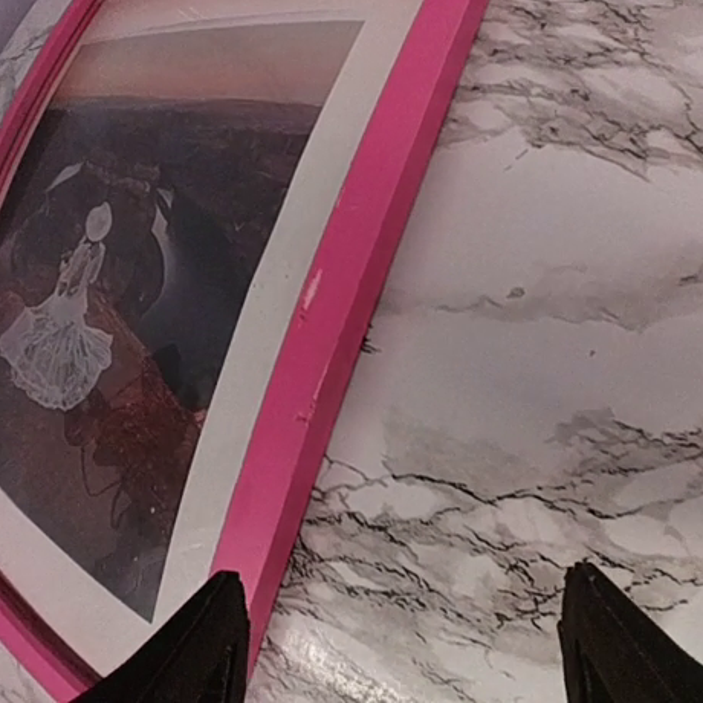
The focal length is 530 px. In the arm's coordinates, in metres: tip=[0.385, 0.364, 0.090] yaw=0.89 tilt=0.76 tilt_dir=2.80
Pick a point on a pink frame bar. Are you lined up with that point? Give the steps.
Pink frame bar: at (346, 278)
Going straight down, the gripper lands at: (473, 542)
Gap right in the picture ≈ -0.037 m
Gap up in the picture ≈ 0.090 m
Picture right, in the arm's axes = (cos(yaw), sin(yaw)) = (cos(0.89), sin(0.89)) = (0.629, 0.777)
Picture up, in the arm's axes = (-sin(yaw), cos(yaw)) = (-0.777, 0.629)
Move = gap right × picture right + gap up × picture up = -0.037 × (0.629, 0.777) + 0.090 × (-0.777, 0.629) = (-0.093, 0.028) m
Target = tip + move = (0.385, 0.364) + (-0.093, 0.028) = (0.292, 0.392) m
Distance to move = √((-0.093)² + 0.028²) = 0.097 m
Lined up (within 0.02 m)? 0.097 ≥ 0.02, so no
